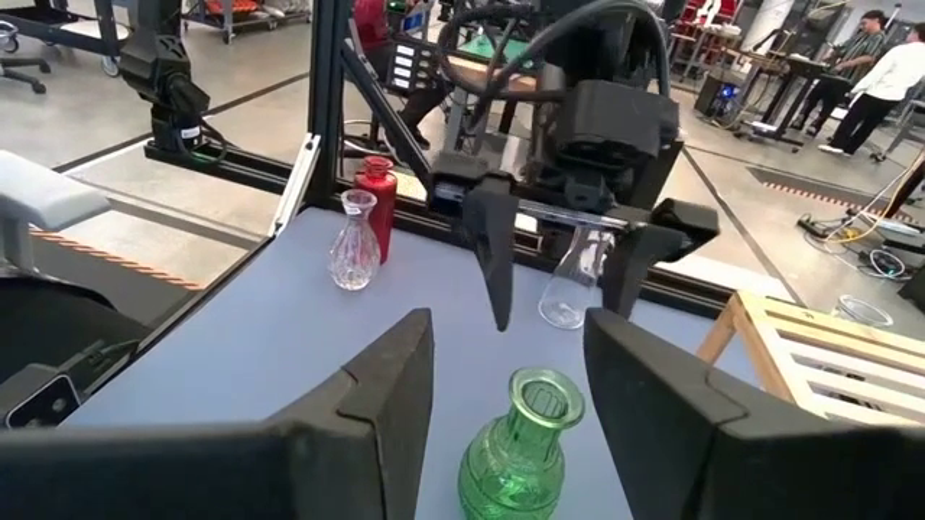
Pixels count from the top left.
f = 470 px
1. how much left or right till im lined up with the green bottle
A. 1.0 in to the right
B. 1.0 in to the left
A
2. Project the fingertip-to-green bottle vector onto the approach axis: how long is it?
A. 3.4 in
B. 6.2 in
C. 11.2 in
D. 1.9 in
B
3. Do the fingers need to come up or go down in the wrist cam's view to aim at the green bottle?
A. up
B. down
B
